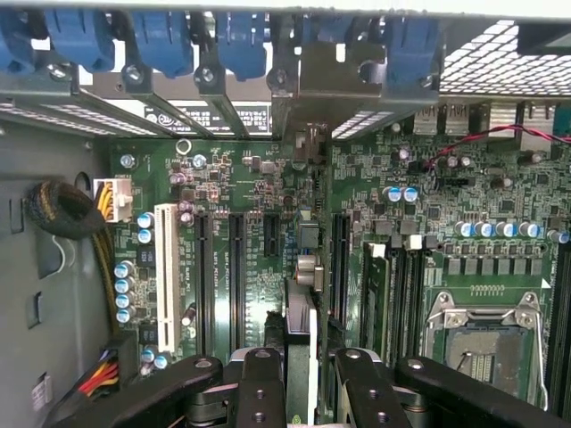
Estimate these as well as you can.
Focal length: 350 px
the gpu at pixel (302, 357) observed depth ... 12.8 cm
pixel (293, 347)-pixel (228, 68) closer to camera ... Pixel (228, 68)
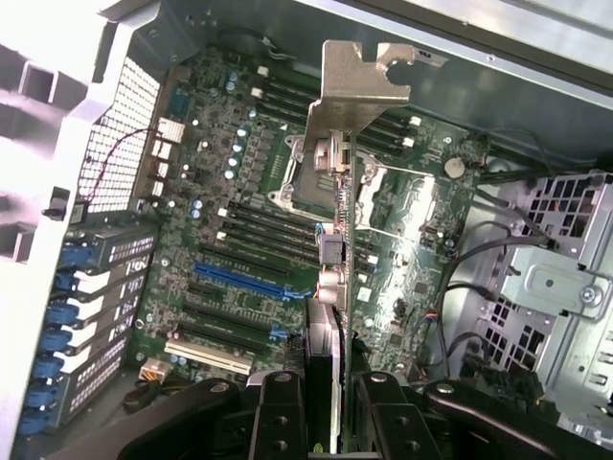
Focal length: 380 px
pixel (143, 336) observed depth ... 37.6 cm
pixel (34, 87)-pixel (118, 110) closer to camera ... Pixel (118, 110)
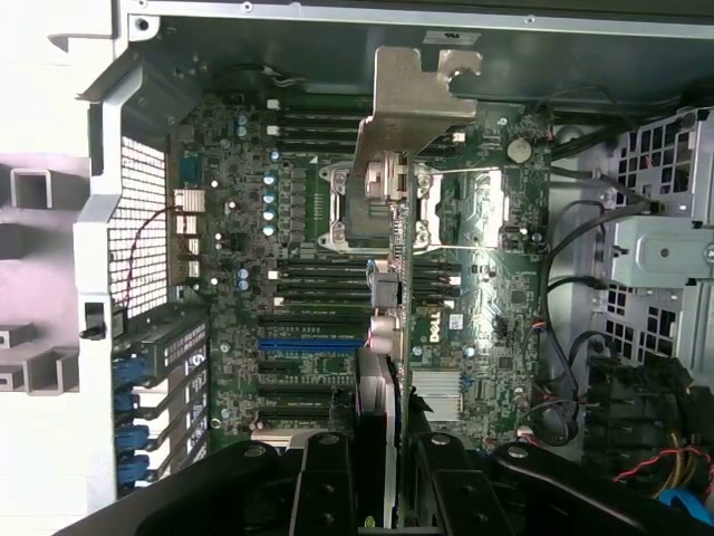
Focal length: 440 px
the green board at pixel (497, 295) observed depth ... 37.6 cm
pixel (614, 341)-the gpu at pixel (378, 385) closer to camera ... The gpu at pixel (378, 385)
